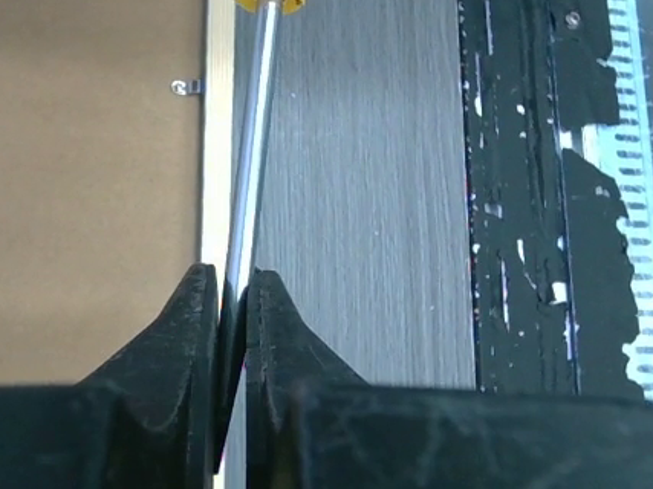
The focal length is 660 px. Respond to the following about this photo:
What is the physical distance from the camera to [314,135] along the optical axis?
15.07 inches

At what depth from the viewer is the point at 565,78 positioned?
436mm

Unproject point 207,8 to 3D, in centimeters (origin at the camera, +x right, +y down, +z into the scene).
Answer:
(-6.8, -13.5, 36.4)

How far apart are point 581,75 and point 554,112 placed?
33mm

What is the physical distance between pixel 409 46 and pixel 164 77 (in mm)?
153

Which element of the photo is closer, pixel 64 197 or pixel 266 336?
pixel 266 336

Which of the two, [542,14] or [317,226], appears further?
[542,14]

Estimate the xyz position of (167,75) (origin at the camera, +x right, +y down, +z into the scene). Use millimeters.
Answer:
(-88, -94, 353)

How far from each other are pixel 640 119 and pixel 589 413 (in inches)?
18.17

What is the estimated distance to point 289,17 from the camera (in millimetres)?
388

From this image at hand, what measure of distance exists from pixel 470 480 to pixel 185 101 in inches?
13.56

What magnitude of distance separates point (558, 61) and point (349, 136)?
0.498ft

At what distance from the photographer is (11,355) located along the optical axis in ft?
1.017

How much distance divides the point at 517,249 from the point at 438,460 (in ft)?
1.289

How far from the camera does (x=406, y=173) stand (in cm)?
39.7

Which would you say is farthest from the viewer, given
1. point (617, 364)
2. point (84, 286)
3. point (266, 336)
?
point (617, 364)

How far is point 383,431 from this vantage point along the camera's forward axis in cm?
3.4

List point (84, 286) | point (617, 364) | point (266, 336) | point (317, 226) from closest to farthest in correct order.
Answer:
point (266, 336) → point (84, 286) → point (317, 226) → point (617, 364)

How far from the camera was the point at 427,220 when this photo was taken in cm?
39.8

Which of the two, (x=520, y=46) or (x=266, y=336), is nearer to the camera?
(x=266, y=336)

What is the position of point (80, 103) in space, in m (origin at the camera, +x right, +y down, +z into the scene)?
(-0.131, -0.076, 0.335)

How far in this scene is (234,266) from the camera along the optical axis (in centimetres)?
13.1

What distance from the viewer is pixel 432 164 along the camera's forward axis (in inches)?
15.88
